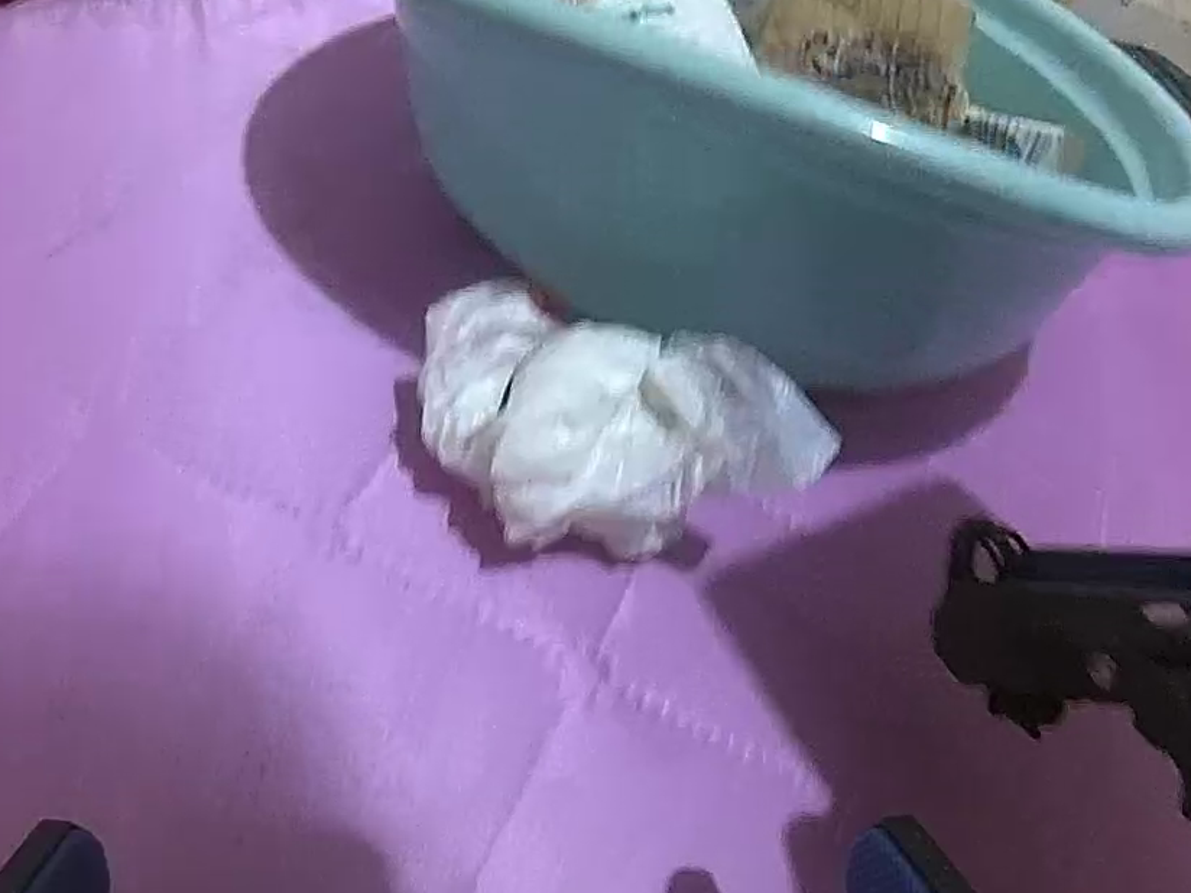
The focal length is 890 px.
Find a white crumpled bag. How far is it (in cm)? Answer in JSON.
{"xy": [603, 419], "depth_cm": 16.0}
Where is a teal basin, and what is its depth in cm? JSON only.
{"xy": [776, 268], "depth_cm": 16.3}
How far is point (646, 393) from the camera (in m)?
0.163
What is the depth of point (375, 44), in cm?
30.6
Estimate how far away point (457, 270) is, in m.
0.228
